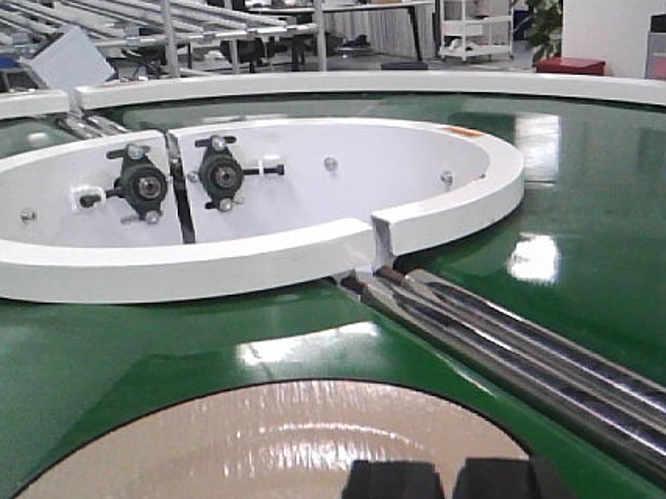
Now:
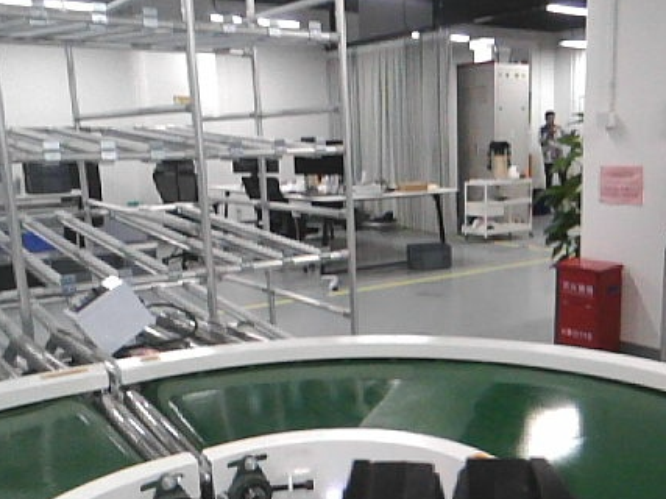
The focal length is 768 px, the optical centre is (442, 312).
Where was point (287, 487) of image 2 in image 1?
[258, 171]
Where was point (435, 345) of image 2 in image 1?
[408, 78]
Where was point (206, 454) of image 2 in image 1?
[172, 133]
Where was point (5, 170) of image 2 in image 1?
out of view
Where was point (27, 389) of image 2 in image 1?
out of view
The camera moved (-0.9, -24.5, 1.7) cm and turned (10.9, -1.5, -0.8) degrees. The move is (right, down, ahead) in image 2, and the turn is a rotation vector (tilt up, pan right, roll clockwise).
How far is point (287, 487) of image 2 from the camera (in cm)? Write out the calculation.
Match in image 1: (258, 171)
Lens distortion: small
With the camera's turn undone = (258, 171) rotated by (-10.9, 1.5, 0.8) degrees = (283, 317)
Disparity in y = 317 − 487 = -170 px
Pixels from centre = 317 − 312 = 5 px
Depth = (focal length × move down − pixels from centre × move ahead) ÷ disparity = (768 × (-24.5) − 5 × 1.7) ÷ (-170) = (-18816 − 8.5) ÷ (-170) = -18824.5 ÷ (-170) = 110.7 cm
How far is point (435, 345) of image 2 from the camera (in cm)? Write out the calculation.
Match in image 1: (408, 78)
Lens distortion: small
With the camera's turn undone = (408, 78) rotated by (-10.9, 1.5, 0.8) degrees = (431, 230)
Disparity in y = 230 − 345 = -115 px
Pixels from centre = 230 − 312 = -82 px
Depth = (focal length × move down − pixels from centre × move ahead) ÷ disparity = (768 × (-24.5) − (-82) × 1.7) ÷ (-115) = (-18816 − (-139.4)) ÷ (-115) = -18676.6 ÷ (-115) = 162.4 cm
